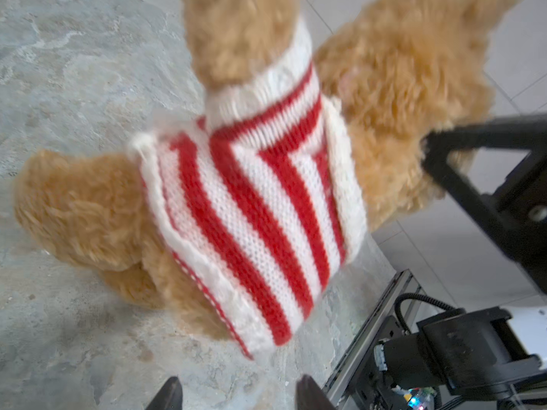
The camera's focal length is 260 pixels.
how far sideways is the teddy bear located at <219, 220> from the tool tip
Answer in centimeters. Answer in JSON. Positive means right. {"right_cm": -0.6}
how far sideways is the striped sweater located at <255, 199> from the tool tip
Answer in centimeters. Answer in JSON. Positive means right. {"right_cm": 0.7}
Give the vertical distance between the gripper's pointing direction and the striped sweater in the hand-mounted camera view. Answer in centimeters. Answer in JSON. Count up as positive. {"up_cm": 5.8}
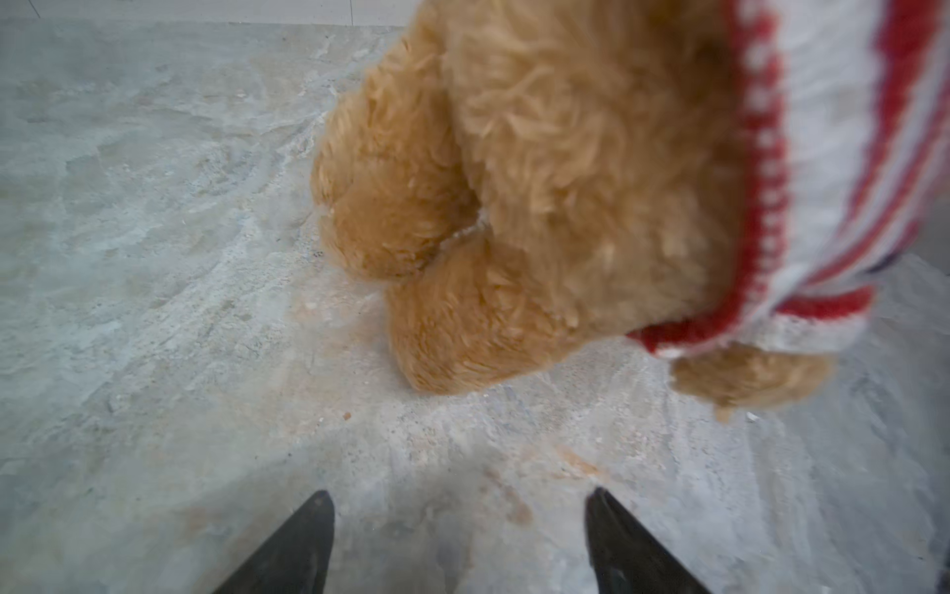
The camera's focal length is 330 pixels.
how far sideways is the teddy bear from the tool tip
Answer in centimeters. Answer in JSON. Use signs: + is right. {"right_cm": 2.4}
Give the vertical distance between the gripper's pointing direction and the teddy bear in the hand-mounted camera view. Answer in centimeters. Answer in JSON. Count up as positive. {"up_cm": 8.3}
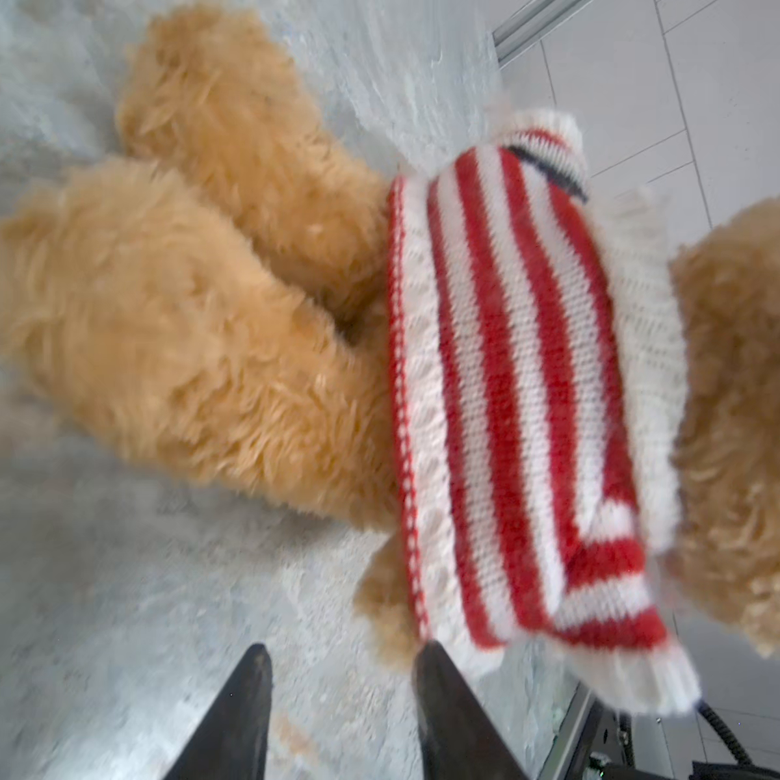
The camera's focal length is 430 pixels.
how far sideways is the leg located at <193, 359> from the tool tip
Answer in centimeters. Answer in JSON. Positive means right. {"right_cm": -3.2}
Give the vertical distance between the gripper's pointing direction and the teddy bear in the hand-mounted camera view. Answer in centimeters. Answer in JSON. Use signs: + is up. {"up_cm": 5.2}
